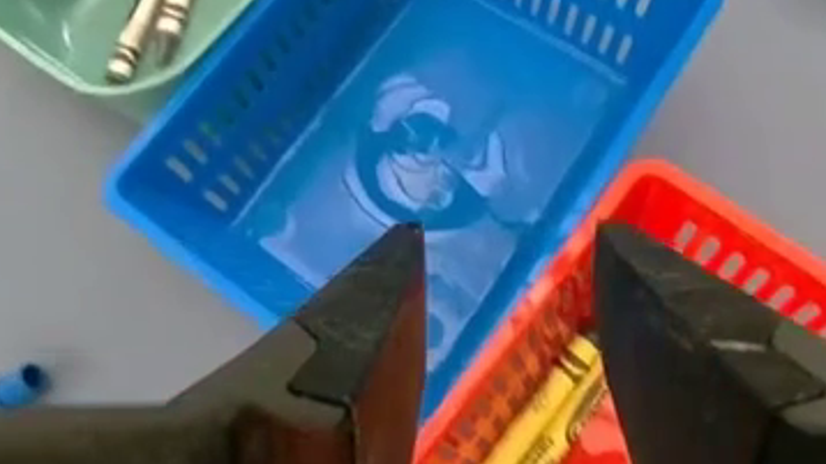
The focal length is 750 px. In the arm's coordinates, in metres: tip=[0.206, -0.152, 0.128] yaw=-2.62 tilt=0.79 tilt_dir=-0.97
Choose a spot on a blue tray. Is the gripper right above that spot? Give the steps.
Blue tray: pixel (430, 86)
Where the gripper would land: (509, 349)
Gap right in the image ≈ -0.024 m
Gap up in the image ≈ 0.099 m
Image right, in the arm's axes = (cos(yaw), sin(yaw)) = (cos(-2.62), sin(-2.62)) = (-0.867, -0.498)
Image up, in the arm's axes = (-sin(yaw), cos(yaw)) = (0.498, -0.867)
Move = gap right × image right + gap up × image up = -0.024 × (-0.867, -0.498) + 0.099 × (0.498, -0.867) = (0.070, -0.074) m
Goal = tip + move = (0.206, -0.152) + (0.070, -0.074) = (0.276, -0.226) m
Distance to move = √(0.070² + (-0.074)²) = 0.102 m
Lined up (within 0.02 m)? 0.102 ≥ 0.02, so no
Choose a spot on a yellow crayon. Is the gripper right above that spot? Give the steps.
Yellow crayon: pixel (577, 358)
Where the gripper would land: (509, 349)
Gap right in the image ≈ 0.021 m
Gap up in the image ≈ 0.004 m
Image right, in the arm's axes = (cos(yaw), sin(yaw)) = (cos(-2.62), sin(-2.62)) = (-0.867, -0.498)
Image up, in the arm's axes = (-sin(yaw), cos(yaw)) = (0.498, -0.867)
Move = gap right × image right + gap up × image up = 0.021 × (-0.867, -0.498) + 0.004 × (0.498, -0.867) = (-0.016, -0.014) m
Goal = tip + move = (0.206, -0.152) + (-0.016, -0.014) = (0.190, -0.166) m
Distance to move = √((-0.016)² + (-0.014)²) = 0.021 m
Lined up (within 0.02 m)? 0.021 ≥ 0.02, so no
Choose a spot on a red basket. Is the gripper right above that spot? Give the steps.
Red basket: pixel (656, 199)
Where the gripper would land: (509, 349)
Gap right in the image ≈ 0.041 m
Gap up in the image ≈ 0.039 m
Image right, in the arm's axes = (cos(yaw), sin(yaw)) = (cos(-2.62), sin(-2.62)) = (-0.867, -0.498)
Image up, in the arm's axes = (-sin(yaw), cos(yaw)) = (0.498, -0.867)
Move = gap right × image right + gap up × image up = 0.041 × (-0.867, -0.498) + 0.039 × (0.498, -0.867) = (-0.016, -0.054) m
Goal = tip + move = (0.206, -0.152) + (-0.016, -0.054) = (0.190, -0.206) m
Distance to move = √((-0.016)² + (-0.054)²) = 0.056 m
Lined up (within 0.02 m)? 0.056 ≥ 0.02, so no
